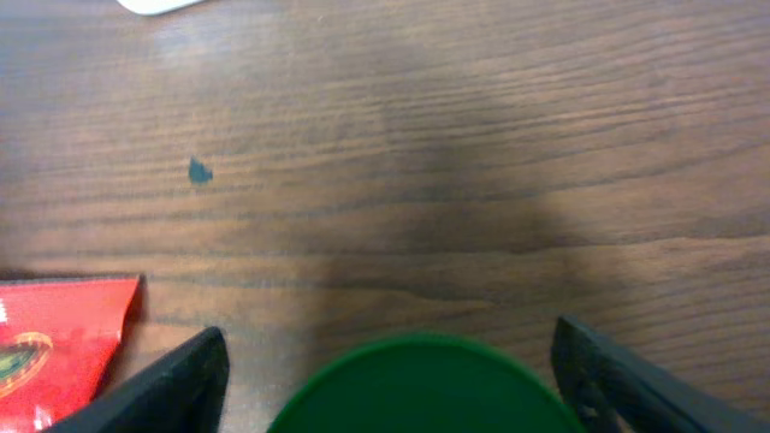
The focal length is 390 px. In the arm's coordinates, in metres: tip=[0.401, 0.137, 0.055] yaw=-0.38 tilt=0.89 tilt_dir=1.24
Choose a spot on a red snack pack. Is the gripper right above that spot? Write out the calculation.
Red snack pack: at (63, 314)
Spot straight below the gripper: (390, 376)
Offset right in the image ≈ -0.130 m
Offset up in the image ≈ 0.020 m
Image right, in the arm's axes = (cos(yaw), sin(yaw)) = (cos(-0.38), sin(-0.38)) = (0.929, -0.371)
Image up, in the arm's axes = (-sin(yaw), cos(yaw)) = (0.371, 0.929)
Move = offset right × image right + offset up × image up = -0.130 × (0.929, -0.371) + 0.020 × (0.371, 0.929) = (-0.113, 0.067) m
Goal = tip + move = (0.401, 0.137) + (-0.113, 0.067) = (0.288, 0.204) m
Distance to move = √((-0.113)² + 0.067²) = 0.131 m
Lined up (within 0.02 m)? 0.131 ≥ 0.02, so no
